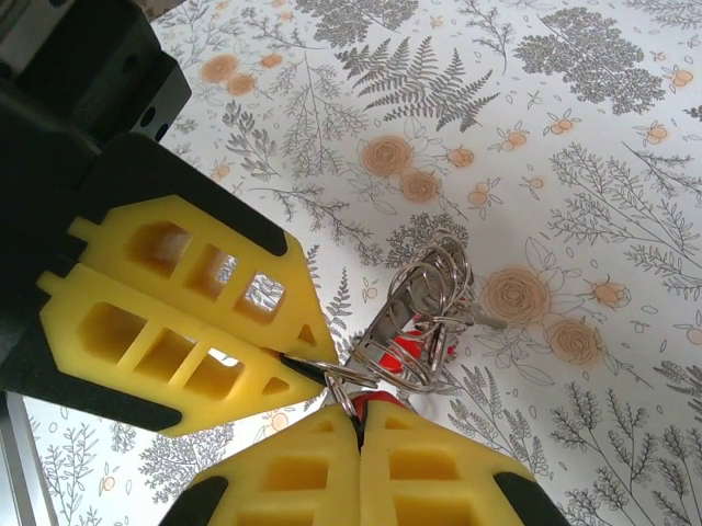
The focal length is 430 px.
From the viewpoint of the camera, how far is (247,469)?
0.217 ft

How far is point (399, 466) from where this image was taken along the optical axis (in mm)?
72

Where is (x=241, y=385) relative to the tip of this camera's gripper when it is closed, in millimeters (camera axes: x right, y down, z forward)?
(-26, -8, 2)

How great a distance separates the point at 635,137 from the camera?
11.95 inches

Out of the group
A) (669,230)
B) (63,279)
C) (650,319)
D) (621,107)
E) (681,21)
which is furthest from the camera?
(681,21)

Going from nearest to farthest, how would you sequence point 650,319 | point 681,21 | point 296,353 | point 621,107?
point 296,353, point 650,319, point 621,107, point 681,21

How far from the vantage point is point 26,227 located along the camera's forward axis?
7.1cm

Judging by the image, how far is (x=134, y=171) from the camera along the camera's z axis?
7.7 cm

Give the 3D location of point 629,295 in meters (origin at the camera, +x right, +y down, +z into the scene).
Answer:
(0.166, 0.020, 0.256)

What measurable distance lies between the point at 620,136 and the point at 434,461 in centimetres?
32.0

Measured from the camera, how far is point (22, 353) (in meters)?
0.074

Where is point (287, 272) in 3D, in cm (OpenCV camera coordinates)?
(-1.5, 0.2, 9.5)

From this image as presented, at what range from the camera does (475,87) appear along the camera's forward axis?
13.92 inches

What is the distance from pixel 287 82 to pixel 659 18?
1.049 feet

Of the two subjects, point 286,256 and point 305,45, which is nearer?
point 286,256

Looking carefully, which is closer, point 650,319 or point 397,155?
point 650,319

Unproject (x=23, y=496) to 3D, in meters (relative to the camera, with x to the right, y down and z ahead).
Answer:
(-0.212, 0.150, 0.272)

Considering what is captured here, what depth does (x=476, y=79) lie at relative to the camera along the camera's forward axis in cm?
35.7

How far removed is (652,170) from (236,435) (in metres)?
0.326

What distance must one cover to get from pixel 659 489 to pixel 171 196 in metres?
0.260

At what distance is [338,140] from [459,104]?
0.103 meters

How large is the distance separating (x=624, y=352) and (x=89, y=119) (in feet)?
0.895

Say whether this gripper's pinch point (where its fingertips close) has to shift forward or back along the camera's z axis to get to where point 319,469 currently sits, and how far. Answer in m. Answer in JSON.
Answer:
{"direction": "back", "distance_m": 0.021}

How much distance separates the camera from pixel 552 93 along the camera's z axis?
33.5cm

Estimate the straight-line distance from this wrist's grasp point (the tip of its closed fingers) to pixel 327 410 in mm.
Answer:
12

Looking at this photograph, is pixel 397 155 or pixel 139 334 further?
pixel 397 155

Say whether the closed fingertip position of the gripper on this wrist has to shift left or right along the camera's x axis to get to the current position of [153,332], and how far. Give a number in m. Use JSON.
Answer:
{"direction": "left", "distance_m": 0.041}
